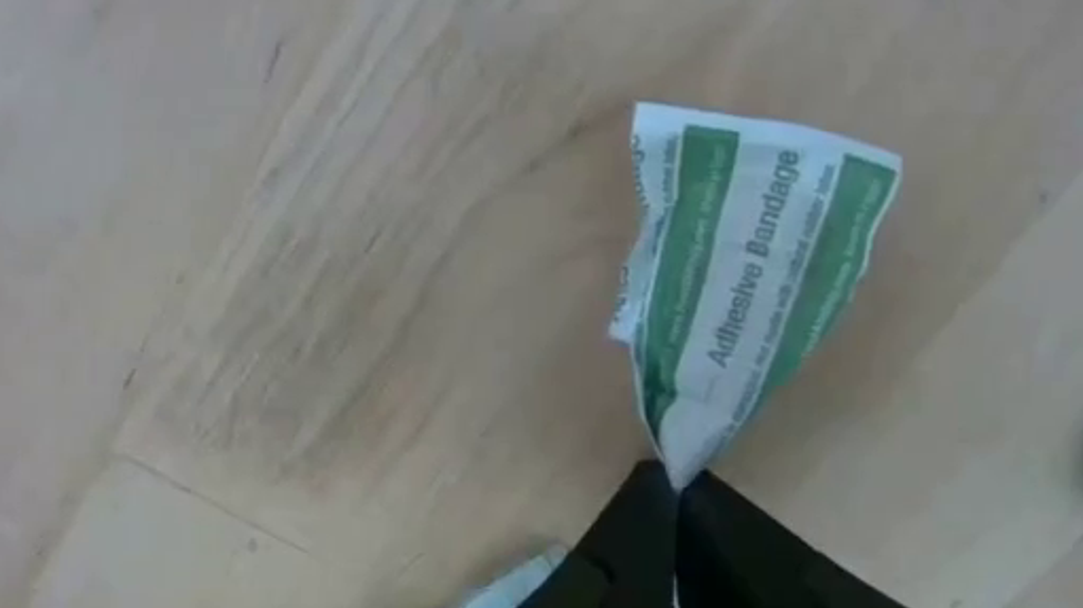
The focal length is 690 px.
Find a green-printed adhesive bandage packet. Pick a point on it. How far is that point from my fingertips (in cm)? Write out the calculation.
Where the fingertips would meet: pixel (666, 487), depth ≈ 11.0 cm
Green-printed adhesive bandage packet: pixel (753, 255), depth ≈ 8.7 cm
Ahead = object depth − fingertip depth = 8.7 − 11.0 = -2.3 cm
Right of the fingertips ≈ 0.9 cm
Down from the fingertips ≈ -3.3 cm
Straight-line distance = √(ahead² + right² + down²) = √((-2.3)² + 0.9² + (-3.3)²) = 4.1 cm
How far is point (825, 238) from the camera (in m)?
0.09
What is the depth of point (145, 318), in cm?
9.4
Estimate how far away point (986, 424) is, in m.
0.11
